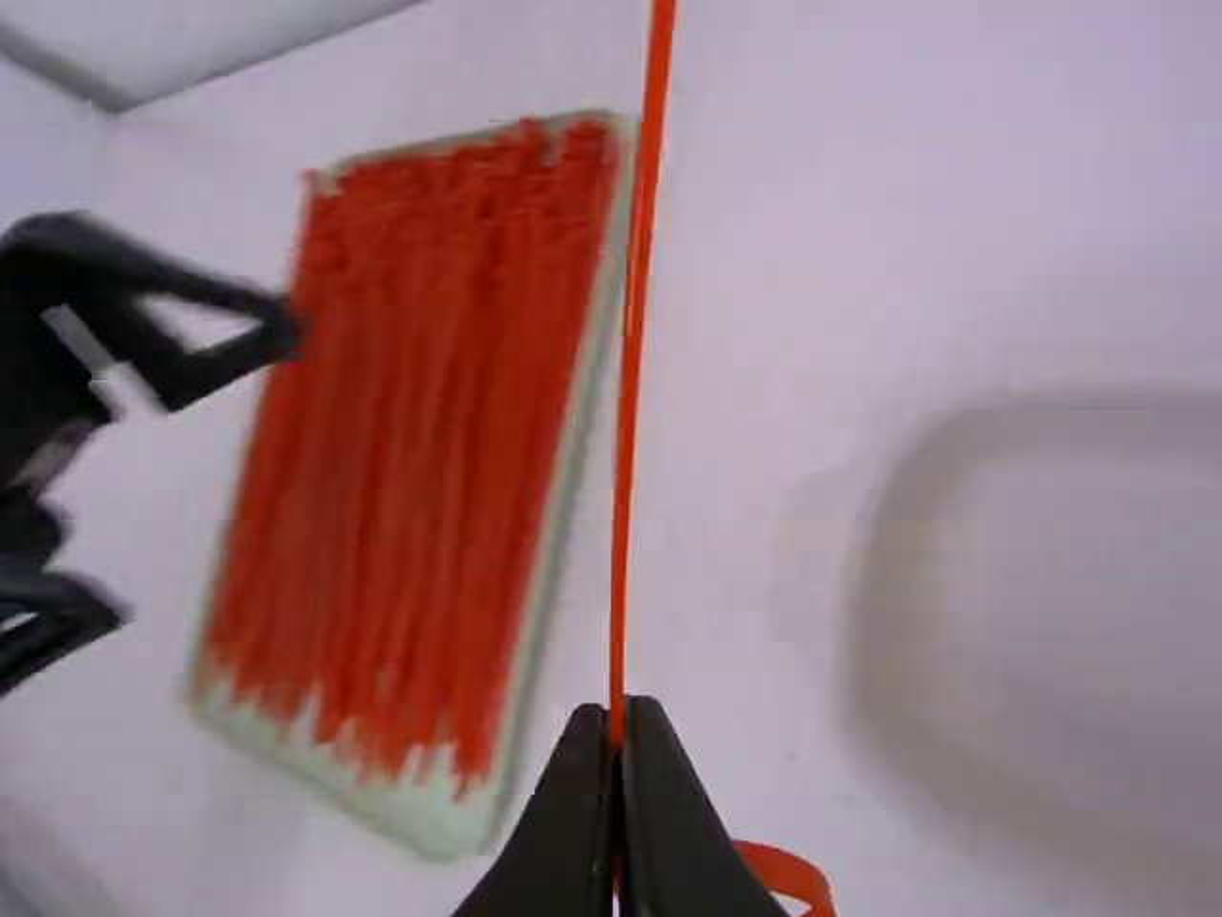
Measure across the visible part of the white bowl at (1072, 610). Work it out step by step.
Actual size: about 14.3 cm
Edges: (1034, 400), (1034, 847)
Size in the image = 847 - 400 = 447 px
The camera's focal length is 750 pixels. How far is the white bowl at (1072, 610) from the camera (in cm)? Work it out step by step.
Distance = focal length * actual size / size in the image = 750 * 14.3 / 447 = 24.0 cm
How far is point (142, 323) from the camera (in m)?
0.228
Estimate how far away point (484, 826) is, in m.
0.338
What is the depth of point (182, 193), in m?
0.635
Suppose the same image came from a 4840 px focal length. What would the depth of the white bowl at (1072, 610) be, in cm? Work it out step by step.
Distance = focal length * actual size / size in the image = 4840 * 14.3 / 447 = 154.8 cm
